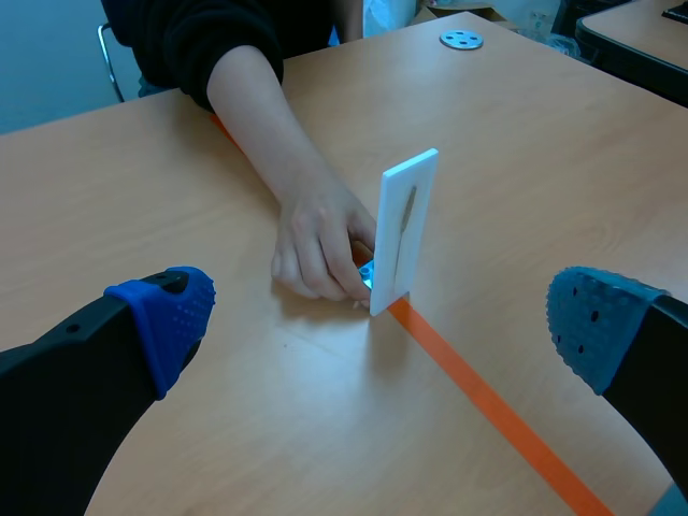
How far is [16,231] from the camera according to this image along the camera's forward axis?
0.401 m

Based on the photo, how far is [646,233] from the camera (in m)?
0.434

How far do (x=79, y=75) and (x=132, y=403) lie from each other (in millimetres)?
1109

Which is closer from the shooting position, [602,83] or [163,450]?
[163,450]

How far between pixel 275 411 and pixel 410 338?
0.120 metres

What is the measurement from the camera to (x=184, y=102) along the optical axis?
54.8cm

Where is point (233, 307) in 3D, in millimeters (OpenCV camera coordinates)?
(-96, 35, 358)

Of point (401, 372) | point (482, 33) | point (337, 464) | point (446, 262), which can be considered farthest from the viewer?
point (482, 33)

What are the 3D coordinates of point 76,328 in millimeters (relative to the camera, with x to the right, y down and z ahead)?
(-49, 11, 76)

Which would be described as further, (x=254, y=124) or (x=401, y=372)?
(x=254, y=124)

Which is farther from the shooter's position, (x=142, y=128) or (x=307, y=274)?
(x=142, y=128)

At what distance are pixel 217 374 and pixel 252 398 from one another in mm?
34

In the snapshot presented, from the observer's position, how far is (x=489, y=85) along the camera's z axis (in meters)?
0.606

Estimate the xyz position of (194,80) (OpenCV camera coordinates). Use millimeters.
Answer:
(-167, -202, 456)

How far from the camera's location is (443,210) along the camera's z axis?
0.441 m

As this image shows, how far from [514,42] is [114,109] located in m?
0.630

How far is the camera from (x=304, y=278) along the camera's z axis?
0.348 m

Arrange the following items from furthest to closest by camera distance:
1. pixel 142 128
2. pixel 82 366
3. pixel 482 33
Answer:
1. pixel 482 33
2. pixel 142 128
3. pixel 82 366

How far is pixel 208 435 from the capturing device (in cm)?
29.3

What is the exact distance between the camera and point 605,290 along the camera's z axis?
87 millimetres

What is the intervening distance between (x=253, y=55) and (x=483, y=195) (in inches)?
11.31

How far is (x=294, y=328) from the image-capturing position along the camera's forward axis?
348 millimetres

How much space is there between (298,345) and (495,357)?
0.158m
